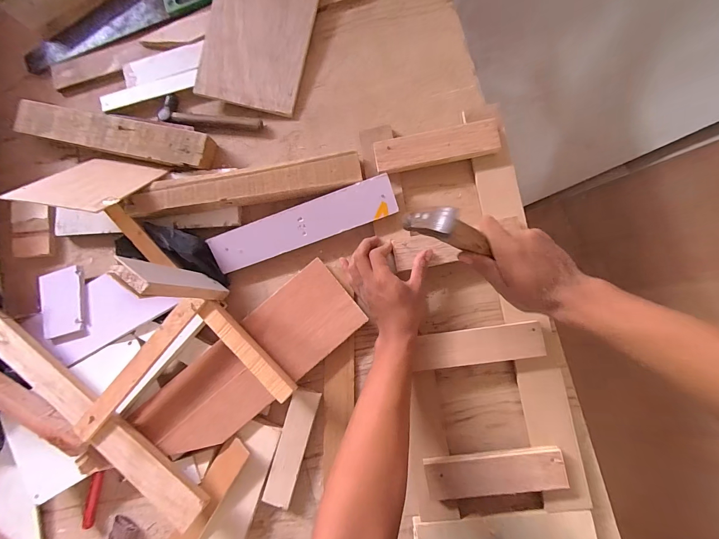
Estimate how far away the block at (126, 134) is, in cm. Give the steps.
Opposite edges: (16, 114), (216, 154)
Real size ≈ 35.7 cm
Size in the image = √((216 − 16)² + (154 − 114)²) = 204 px
Focal length ≈ 320 px
Depth = focal length × real size / size in the image = 320 × 35.7 / 204 = 56.0 cm
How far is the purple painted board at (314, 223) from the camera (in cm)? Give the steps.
Opposite edges: (214, 257), (393, 191)
Real size ≈ 30.4 cm
Size in the image = √((393 − 214)² + (257 − 191)²) = 191 px
Depth = focal length × real size / size in the image = 320 × 30.4 / 191 = 50.9 cm
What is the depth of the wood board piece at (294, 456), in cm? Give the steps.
Opposite edges: (308, 390), (273, 506)
Real size ≈ 18.6 cm
Size in the image = √((308 − 273)² + (506 − 390)²) = 121 px
Depth = focal length × real size / size in the image = 320 × 18.6 / 121 = 49.2 cm
